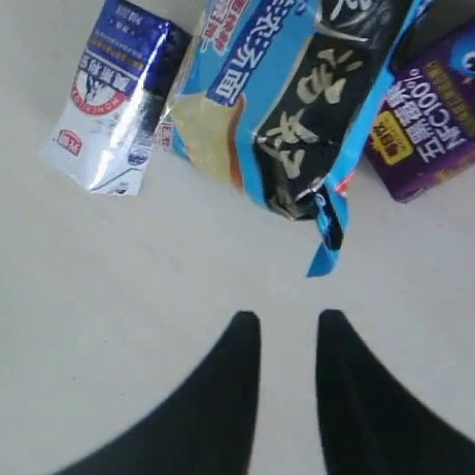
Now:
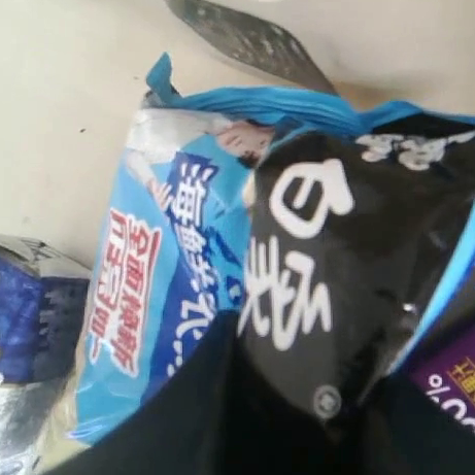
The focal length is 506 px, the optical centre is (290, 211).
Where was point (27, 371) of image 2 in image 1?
[156, 85]
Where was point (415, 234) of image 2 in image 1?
out of view
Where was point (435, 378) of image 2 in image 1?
[414, 71]
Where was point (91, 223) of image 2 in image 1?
[188, 6]
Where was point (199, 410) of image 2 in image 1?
on the gripper
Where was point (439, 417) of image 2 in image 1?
on the gripper
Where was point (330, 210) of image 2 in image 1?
out of view
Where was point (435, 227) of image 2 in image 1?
out of view
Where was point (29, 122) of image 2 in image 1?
out of view
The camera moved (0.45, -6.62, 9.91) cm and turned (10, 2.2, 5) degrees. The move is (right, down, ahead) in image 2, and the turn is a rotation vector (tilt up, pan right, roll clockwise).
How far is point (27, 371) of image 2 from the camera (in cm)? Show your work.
Same point in image 1: (156, 85)
Lens distortion: small
Corrected for the turn = (156, 85) rotated by (-10, -2.2, -5) degrees = (132, 187)
Parallax in y = 187 - 371 = -184 px
Pixels from centre = 187 - 211 = -24 px
Depth = (focal length * move down - pixels from centre * move ahead) / parallax = (506 * (-6.62) - (-24) * 9.91) / (-184) = (-3349.72 - (-237.84)) / (-184) = -3111.88 / (-184) = 16.9 cm
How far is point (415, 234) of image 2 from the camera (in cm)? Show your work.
Same point in image 1: out of view, so can't triangulate
Depth by eye ≈ 7.7 cm
